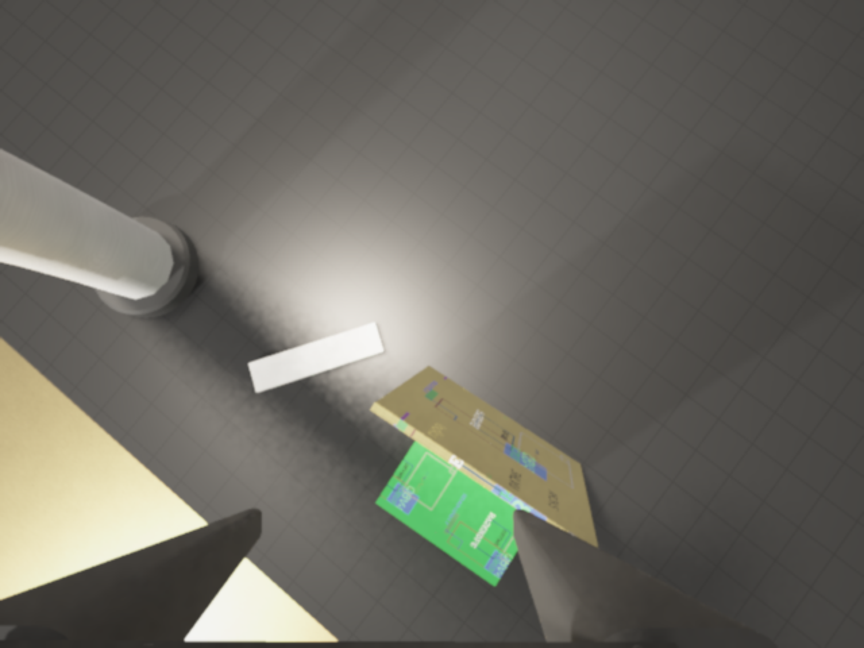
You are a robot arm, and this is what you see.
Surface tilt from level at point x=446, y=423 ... 76°
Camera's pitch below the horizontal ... 81°
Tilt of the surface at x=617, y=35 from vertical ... 90°
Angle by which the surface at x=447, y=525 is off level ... 0°
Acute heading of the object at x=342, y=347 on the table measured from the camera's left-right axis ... 18°
